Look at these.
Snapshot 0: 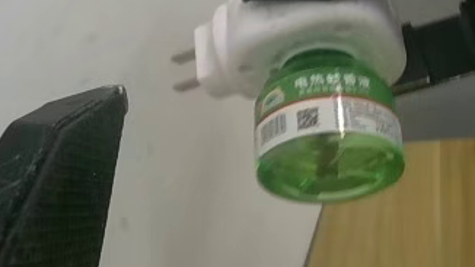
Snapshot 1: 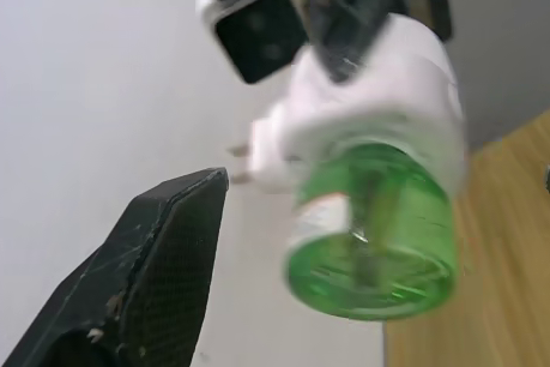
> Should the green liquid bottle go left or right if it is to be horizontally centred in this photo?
left
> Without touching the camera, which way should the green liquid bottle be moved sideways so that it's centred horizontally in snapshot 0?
left
